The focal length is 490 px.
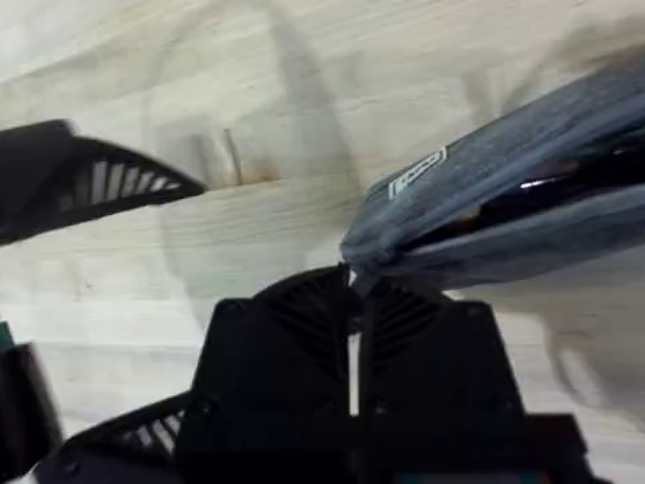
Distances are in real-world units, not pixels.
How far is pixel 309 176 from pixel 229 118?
0.272 feet

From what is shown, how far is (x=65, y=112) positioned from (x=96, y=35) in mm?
83

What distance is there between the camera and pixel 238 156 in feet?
1.286

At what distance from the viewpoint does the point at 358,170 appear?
346mm

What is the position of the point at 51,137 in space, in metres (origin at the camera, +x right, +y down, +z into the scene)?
(-0.117, -0.045, 0.218)

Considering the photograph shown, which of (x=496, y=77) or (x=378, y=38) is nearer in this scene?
(x=496, y=77)

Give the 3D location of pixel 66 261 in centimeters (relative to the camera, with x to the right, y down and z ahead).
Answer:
(-26.4, 2.0, 52.4)

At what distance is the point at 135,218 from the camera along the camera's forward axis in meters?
0.462

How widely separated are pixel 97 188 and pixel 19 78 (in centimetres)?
35.8

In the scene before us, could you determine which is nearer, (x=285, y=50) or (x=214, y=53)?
(x=285, y=50)

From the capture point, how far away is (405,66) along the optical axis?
0.314 metres

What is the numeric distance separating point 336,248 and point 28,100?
0.358 metres

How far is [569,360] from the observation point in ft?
0.996

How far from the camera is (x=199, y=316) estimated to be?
17.67 inches

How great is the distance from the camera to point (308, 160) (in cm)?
36.3

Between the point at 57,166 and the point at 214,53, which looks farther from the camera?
the point at 214,53

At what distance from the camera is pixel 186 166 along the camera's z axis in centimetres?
42.0
